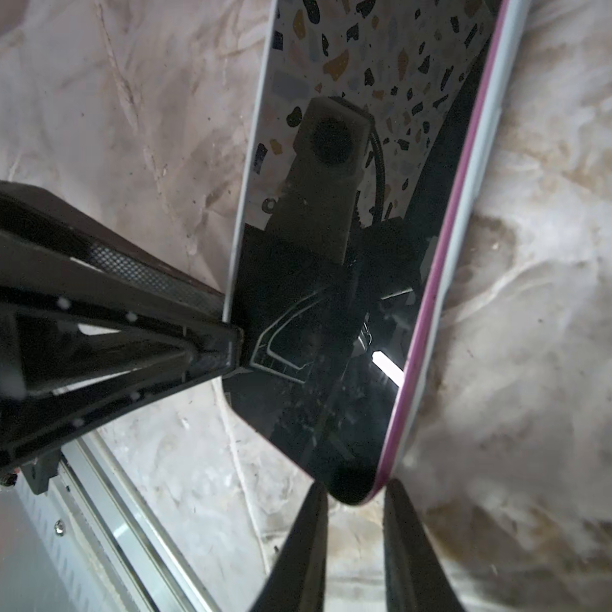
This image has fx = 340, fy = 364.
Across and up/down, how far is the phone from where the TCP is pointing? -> right 0.9 centimetres; up 9.6 centimetres
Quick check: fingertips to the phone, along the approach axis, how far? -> approximately 3.9 centimetres
